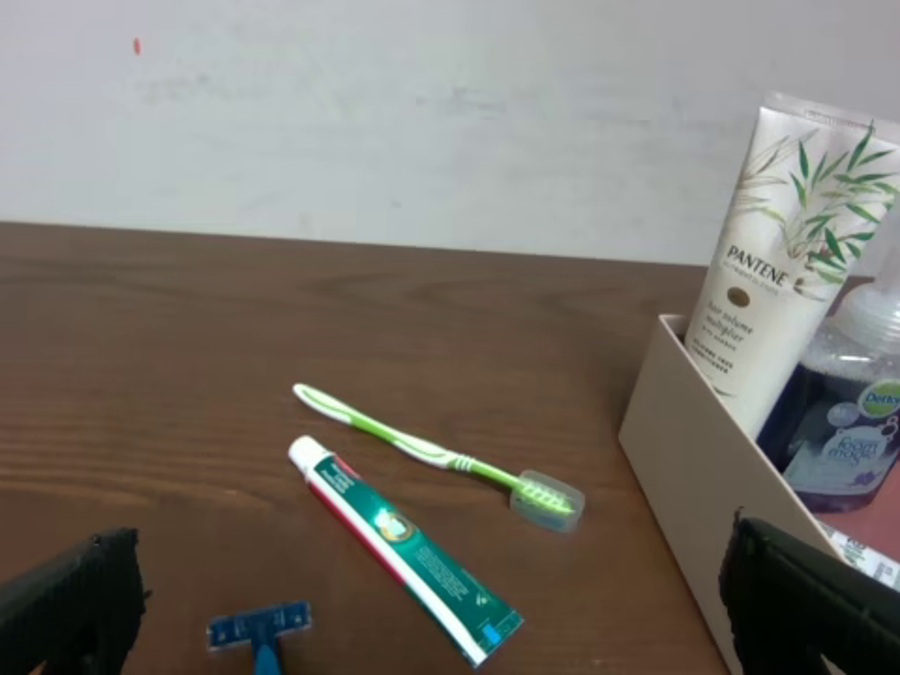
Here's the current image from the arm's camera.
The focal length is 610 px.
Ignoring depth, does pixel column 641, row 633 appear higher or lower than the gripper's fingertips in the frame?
Pixel column 641, row 633 is lower in the frame.
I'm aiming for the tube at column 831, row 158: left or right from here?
Right, no doubt.
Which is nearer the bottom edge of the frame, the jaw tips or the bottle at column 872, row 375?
The jaw tips are closer to the bottom edge than the bottle at column 872, row 375.
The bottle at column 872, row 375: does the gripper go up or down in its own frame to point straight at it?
It's down.
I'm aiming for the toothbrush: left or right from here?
Right, no doubt.
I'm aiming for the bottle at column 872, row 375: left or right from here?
Right, no doubt.
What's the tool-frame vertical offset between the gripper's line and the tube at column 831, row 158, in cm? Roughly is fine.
A correction of 3 cm up.
